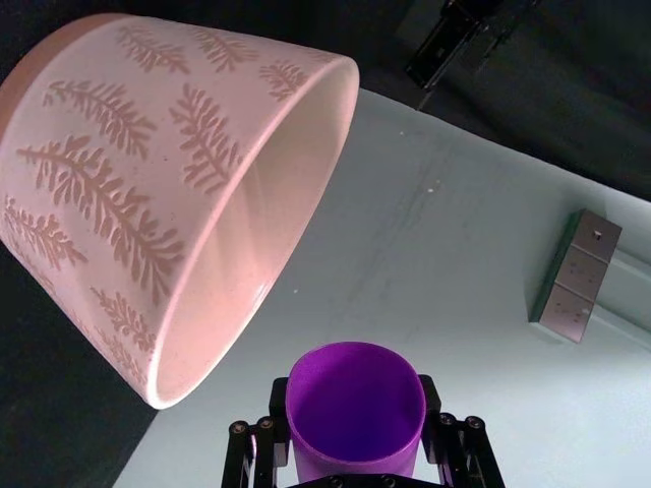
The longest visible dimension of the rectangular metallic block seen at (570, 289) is 25.6 centimetres.
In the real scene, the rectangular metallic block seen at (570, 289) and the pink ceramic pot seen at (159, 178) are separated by 86.9 centimetres, point to point.
